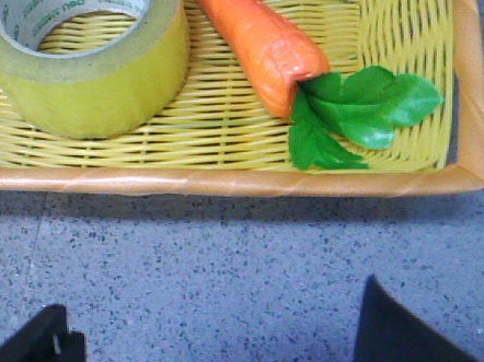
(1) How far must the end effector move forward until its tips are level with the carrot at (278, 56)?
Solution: Approximately 7.1 inches
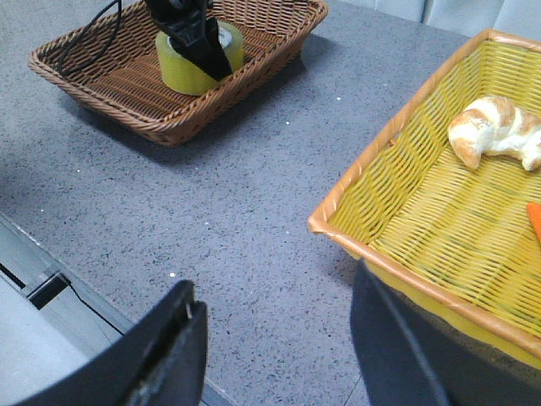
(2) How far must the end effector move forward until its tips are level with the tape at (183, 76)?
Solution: Approximately 16.8 inches
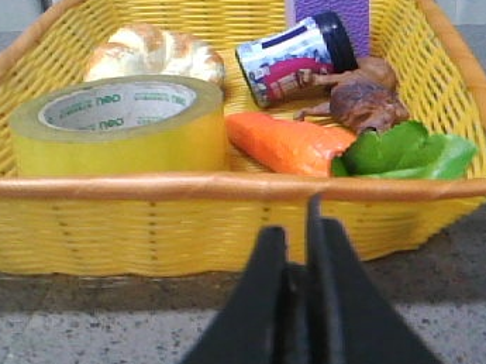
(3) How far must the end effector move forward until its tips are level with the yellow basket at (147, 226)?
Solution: Approximately 6.0 inches
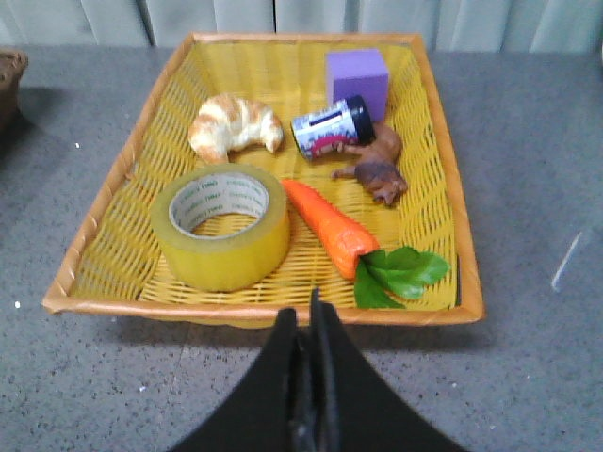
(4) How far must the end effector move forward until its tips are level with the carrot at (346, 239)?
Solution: Approximately 9.4 inches
